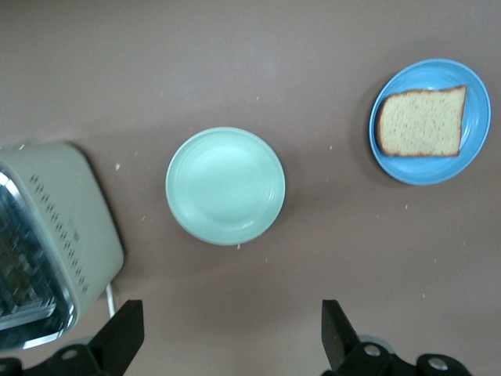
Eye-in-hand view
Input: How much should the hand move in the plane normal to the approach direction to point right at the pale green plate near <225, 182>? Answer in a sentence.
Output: The in-plane displacement from the gripper axis to the pale green plate near <225, 182> amounts to 0.039 meters to the left and 0.046 meters up.
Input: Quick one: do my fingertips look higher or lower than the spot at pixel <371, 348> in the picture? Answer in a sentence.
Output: In the picture, the fingertips appear higher than the spot at pixel <371, 348>.
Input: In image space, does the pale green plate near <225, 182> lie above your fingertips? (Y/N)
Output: Y.
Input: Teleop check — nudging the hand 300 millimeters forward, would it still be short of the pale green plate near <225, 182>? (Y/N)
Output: Y
